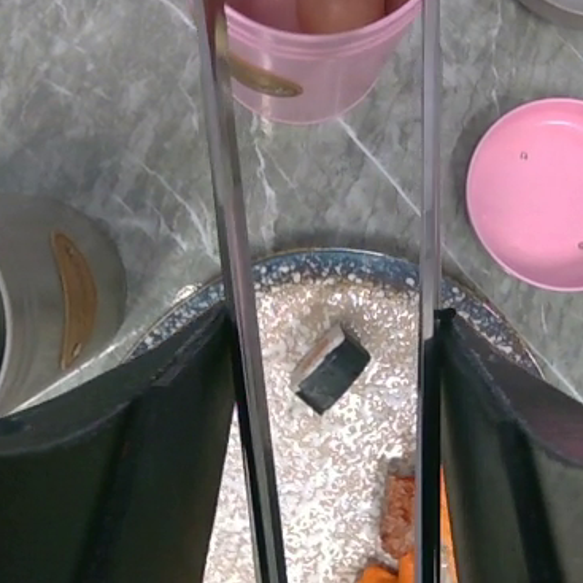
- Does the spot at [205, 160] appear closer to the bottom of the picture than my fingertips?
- No.
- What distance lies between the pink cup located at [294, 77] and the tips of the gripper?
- Close to 13.9 centimeters.
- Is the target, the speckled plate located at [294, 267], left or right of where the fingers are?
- The speckled plate located at [294, 267]? left.
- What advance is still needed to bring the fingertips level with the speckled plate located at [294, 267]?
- Close to 12.7 centimeters.
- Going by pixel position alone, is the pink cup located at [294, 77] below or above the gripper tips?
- In the shot, the pink cup located at [294, 77] is above the gripper tips.
